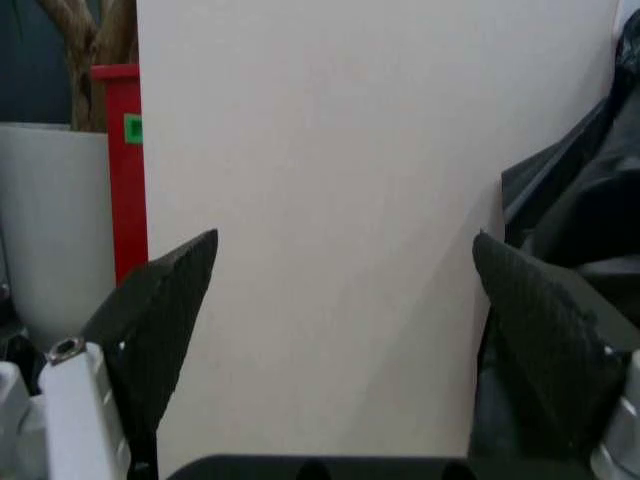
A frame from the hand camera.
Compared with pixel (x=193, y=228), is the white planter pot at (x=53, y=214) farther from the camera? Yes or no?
yes
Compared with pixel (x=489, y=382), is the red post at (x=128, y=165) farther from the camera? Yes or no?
yes
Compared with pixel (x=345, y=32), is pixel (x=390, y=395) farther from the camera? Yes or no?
yes
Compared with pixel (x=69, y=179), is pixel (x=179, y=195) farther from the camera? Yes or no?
no
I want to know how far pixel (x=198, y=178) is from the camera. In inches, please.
roughly 18.4 in
